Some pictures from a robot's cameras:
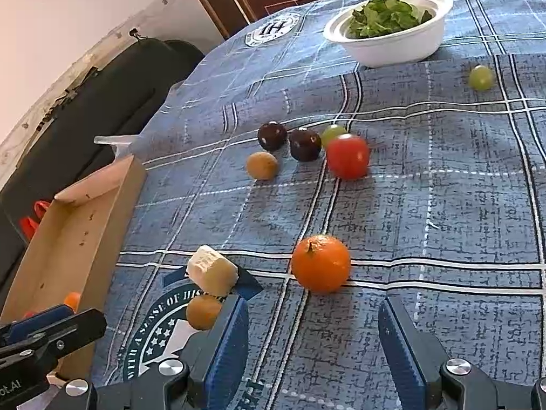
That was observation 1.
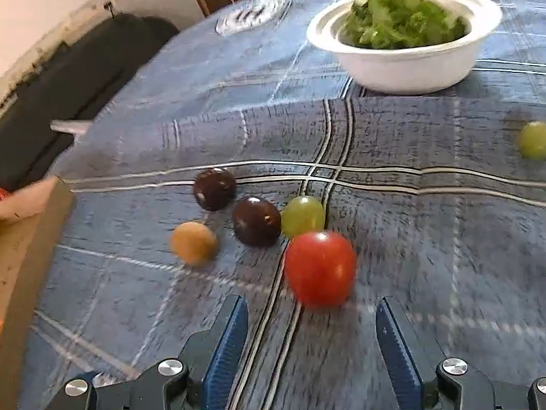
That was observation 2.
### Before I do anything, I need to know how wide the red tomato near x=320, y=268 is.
0.031 m

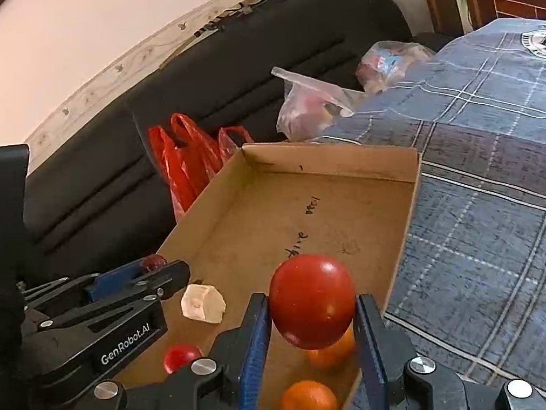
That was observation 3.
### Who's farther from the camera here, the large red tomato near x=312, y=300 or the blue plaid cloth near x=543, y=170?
The blue plaid cloth

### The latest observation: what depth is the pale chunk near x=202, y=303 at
0.239 m

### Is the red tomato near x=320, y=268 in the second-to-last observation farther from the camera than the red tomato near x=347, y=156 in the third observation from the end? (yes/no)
No

